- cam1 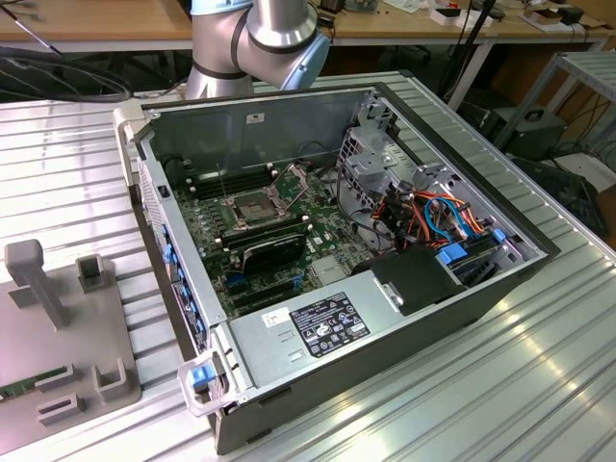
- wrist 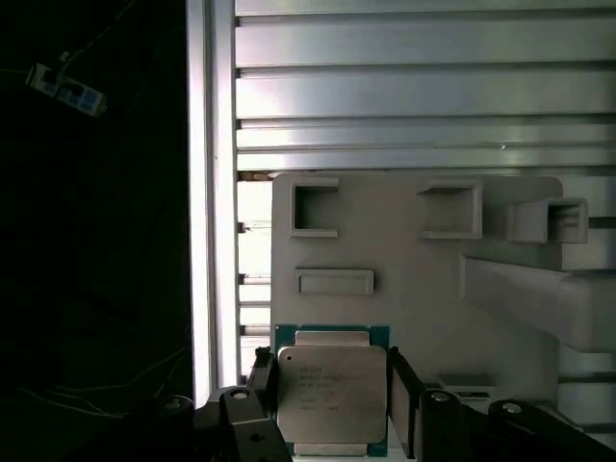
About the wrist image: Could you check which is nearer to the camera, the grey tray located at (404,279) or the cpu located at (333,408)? cpu
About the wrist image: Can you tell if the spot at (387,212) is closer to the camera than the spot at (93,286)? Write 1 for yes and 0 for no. 1
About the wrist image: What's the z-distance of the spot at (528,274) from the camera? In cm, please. 19
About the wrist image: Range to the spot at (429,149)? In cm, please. 29
